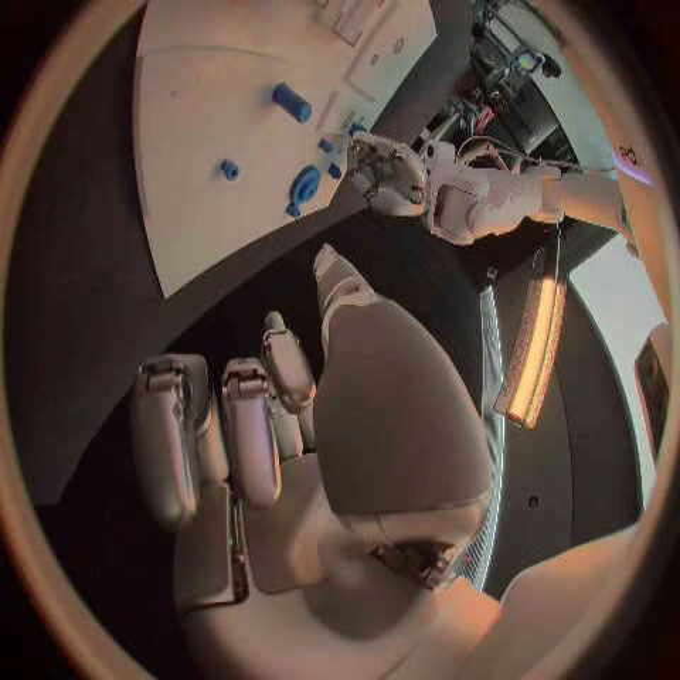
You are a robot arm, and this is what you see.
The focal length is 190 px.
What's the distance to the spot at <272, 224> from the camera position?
29.8cm
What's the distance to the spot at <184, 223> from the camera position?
14.1cm
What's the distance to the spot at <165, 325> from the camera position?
22.3cm
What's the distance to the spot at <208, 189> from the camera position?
13.8cm
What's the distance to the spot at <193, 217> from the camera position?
14.6cm
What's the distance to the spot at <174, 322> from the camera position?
24.2cm
